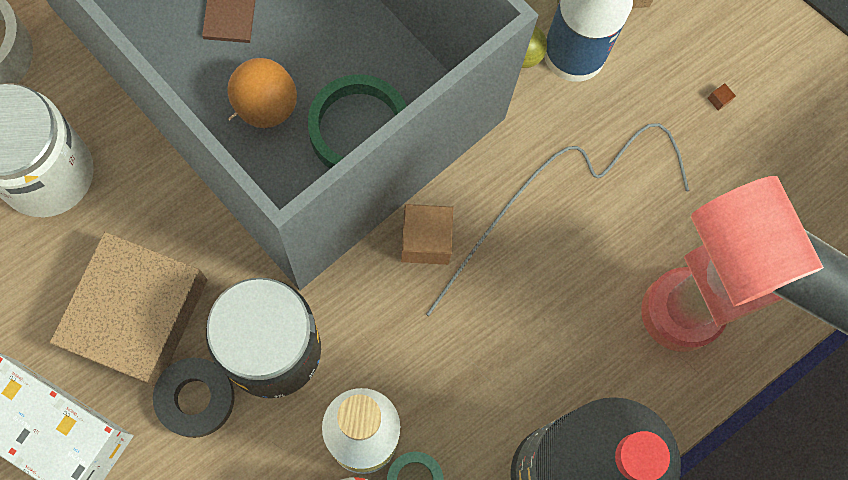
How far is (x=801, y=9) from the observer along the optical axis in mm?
1063

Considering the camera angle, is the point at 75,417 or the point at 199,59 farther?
the point at 199,59

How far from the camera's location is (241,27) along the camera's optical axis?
1020 mm

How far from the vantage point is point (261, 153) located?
996 millimetres

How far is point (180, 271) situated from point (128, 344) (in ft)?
0.252

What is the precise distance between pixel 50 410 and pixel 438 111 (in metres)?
0.401

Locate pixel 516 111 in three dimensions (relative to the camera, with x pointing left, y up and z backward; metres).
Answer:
(-0.090, 0.126, -1.022)

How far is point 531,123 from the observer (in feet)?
3.343

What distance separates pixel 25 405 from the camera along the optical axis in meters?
0.859

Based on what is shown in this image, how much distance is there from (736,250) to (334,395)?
44.4 cm

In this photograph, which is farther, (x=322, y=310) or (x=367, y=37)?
(x=367, y=37)

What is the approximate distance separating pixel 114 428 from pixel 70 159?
23.7 cm

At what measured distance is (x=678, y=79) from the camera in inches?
40.85

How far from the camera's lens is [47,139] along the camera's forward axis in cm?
86.8

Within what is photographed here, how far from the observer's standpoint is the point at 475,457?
0.936 m

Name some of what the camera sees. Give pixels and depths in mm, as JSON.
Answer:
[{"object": "box", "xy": [130, 309], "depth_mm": 910}, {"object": "bottle", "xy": [361, 430], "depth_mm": 710}]

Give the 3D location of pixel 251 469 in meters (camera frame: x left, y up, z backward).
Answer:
(0.153, -0.203, -0.925)

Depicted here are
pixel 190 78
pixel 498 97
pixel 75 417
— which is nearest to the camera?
pixel 75 417
